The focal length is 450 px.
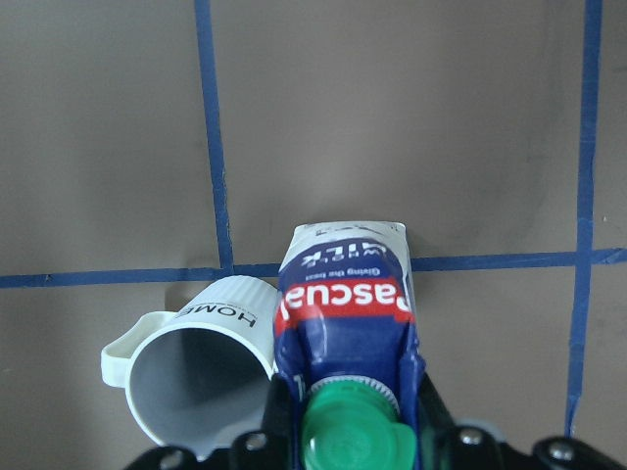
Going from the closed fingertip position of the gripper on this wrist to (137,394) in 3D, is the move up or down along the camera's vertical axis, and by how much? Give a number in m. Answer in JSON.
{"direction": "down", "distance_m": 0.028}

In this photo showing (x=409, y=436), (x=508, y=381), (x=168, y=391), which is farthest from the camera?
(x=508, y=381)

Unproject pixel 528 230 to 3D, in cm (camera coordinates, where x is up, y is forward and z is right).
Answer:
(0.1, 30.2, 13.9)

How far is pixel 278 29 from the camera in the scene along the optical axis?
0.951 ft

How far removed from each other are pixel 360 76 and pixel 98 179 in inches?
7.69

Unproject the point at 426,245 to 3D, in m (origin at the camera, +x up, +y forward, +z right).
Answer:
(-0.009, 0.310, 0.073)

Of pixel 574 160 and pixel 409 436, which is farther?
pixel 574 160

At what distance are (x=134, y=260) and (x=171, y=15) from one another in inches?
6.73

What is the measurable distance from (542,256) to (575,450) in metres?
0.22

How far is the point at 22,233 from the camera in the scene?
1.097 ft

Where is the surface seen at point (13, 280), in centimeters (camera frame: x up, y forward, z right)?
(-3.7, 34.3, -23.3)

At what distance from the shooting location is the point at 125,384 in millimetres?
241

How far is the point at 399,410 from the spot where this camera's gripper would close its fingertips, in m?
0.02

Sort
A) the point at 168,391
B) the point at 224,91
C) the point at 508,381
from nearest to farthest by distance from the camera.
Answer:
the point at 168,391, the point at 224,91, the point at 508,381

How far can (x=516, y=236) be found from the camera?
30.3 cm

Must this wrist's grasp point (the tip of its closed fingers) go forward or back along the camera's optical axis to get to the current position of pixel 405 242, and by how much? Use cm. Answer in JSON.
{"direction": "forward", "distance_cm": 13.5}

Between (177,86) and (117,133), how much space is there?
55 millimetres

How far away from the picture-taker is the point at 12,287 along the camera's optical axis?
344mm

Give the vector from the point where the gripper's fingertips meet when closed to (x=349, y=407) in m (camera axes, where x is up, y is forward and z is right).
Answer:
(0.009, -0.028, -0.002)

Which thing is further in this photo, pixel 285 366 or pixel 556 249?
pixel 556 249

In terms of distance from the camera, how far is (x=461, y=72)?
0.29 meters

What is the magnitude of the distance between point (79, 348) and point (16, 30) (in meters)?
0.23

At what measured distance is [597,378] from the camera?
31.8cm

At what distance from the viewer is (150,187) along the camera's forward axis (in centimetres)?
31.9

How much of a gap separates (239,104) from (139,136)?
74 mm

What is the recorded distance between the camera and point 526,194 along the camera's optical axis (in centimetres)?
29.7

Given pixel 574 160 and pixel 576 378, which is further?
pixel 576 378
